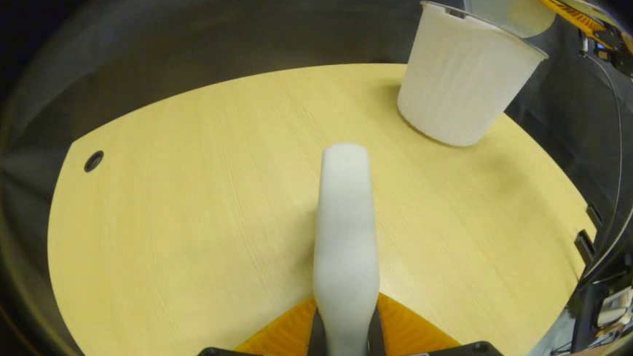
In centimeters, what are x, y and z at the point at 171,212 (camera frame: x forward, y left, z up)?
(25.8, 19.0, -4.7)

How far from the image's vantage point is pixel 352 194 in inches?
5.53

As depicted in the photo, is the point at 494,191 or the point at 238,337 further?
the point at 494,191

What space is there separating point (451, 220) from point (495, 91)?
0.737 feet

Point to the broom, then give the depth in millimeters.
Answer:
[346,231], 125 millimeters

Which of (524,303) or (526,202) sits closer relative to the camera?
(524,303)

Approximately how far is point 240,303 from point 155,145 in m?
0.32

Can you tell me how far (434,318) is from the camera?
181 millimetres

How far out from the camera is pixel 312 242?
243mm

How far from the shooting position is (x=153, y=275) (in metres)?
0.20

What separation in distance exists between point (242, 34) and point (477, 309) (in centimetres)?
61.9

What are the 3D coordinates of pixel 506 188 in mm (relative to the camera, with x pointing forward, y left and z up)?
(298, -320, -16)

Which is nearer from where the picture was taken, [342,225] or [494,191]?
[342,225]

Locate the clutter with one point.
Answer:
(628, 293)

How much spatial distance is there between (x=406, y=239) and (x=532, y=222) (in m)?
0.25

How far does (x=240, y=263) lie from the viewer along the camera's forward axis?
22.5 centimetres

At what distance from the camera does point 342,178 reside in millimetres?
148

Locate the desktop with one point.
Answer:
(183, 217)

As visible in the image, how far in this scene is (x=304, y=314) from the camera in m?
0.11

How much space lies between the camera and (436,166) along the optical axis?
12.57 inches
